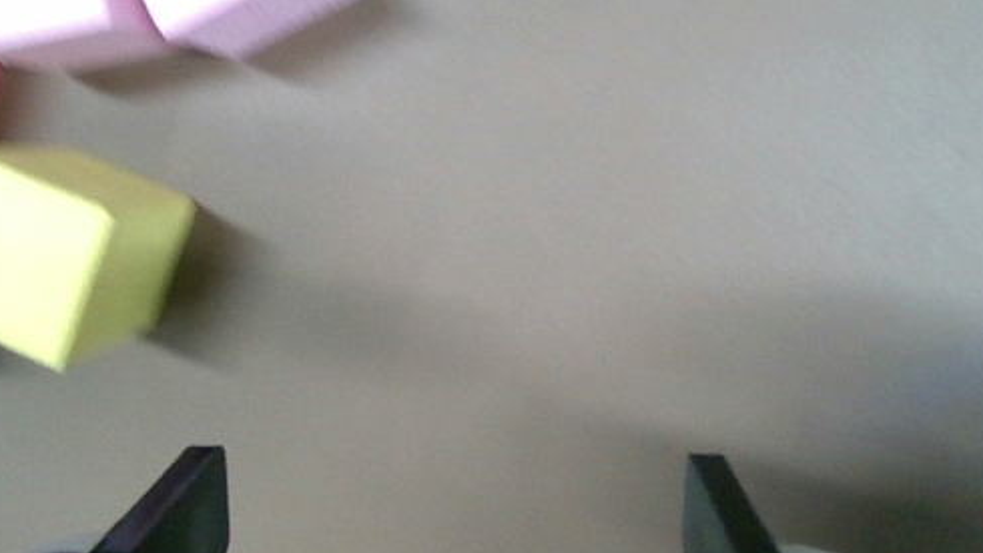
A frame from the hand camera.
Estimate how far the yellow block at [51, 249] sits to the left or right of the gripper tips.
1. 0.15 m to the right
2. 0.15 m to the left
2.
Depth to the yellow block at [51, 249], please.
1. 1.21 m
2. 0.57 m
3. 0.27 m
3.
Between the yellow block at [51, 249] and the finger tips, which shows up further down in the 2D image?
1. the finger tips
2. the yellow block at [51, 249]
1.
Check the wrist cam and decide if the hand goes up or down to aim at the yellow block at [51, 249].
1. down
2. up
2.
